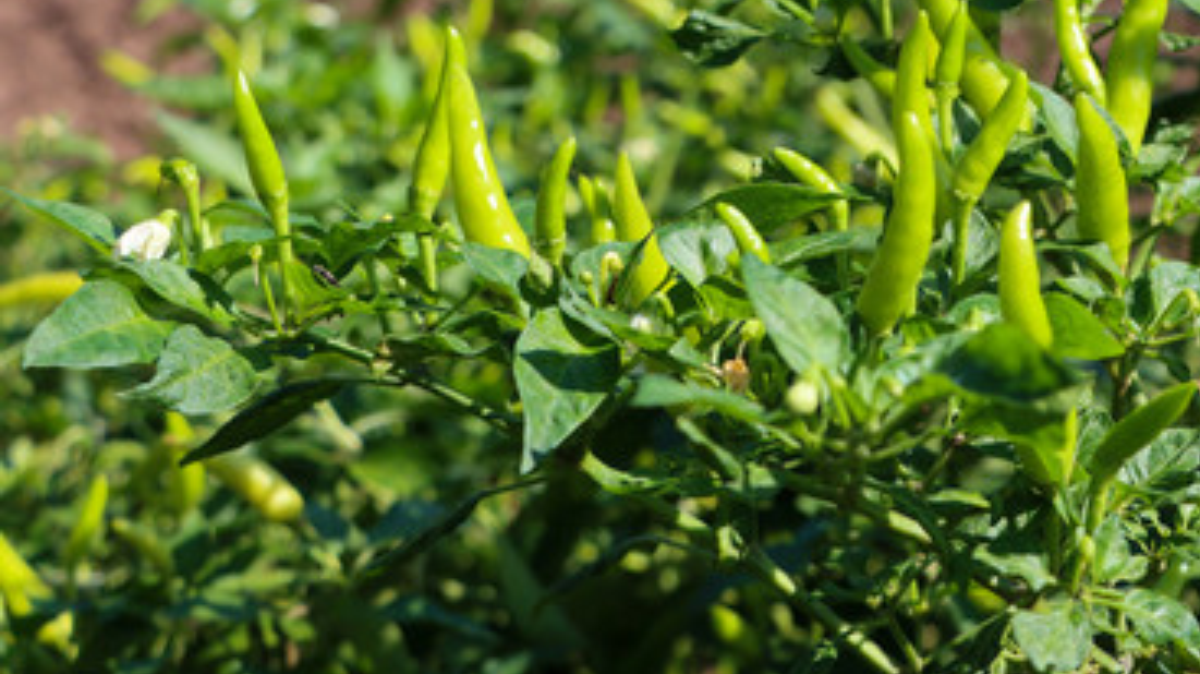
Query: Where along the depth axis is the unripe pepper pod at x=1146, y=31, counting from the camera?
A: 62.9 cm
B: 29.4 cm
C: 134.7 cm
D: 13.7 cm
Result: A
